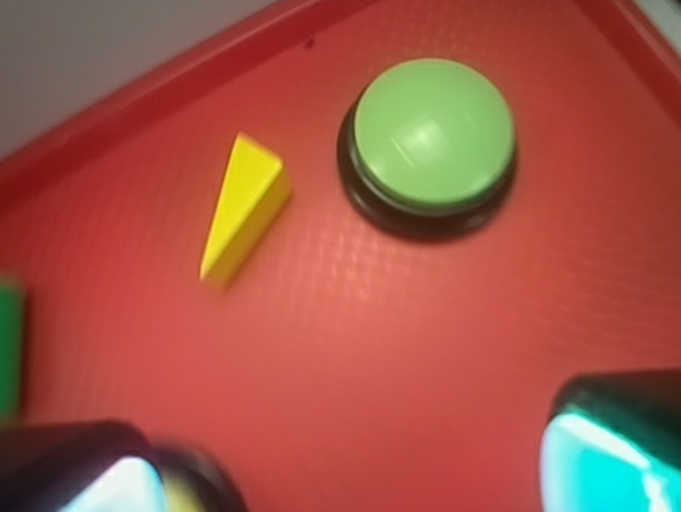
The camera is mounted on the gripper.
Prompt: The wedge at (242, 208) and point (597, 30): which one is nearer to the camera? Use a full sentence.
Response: In this photo, of the wedge at (242, 208) and point (597, 30), the one closer to the camera is the wedge at (242, 208).

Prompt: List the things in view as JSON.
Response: ["red tray", "yellow wedge", "light green domed button with black base", "dark green object at left edge", "partly hidden round yellow and black object", "gripper fingers"]

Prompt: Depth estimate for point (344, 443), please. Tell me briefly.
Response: From the lens, point (344, 443) is about 0.225m away.

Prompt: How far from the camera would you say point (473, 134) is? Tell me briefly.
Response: From the viewpoint of this photo, point (473, 134) is 0.225m away.

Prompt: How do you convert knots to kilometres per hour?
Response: Multiply the speed in knots by 1.852.

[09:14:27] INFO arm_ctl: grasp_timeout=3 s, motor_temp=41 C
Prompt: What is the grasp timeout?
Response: 3 s

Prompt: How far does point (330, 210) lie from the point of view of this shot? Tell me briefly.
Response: From the lens, point (330, 210) is about 0.251m away.

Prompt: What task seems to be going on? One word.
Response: Manipulation

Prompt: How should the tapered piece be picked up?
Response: Grip it gently across its thicker end so that it doesn't slip out along the taper.

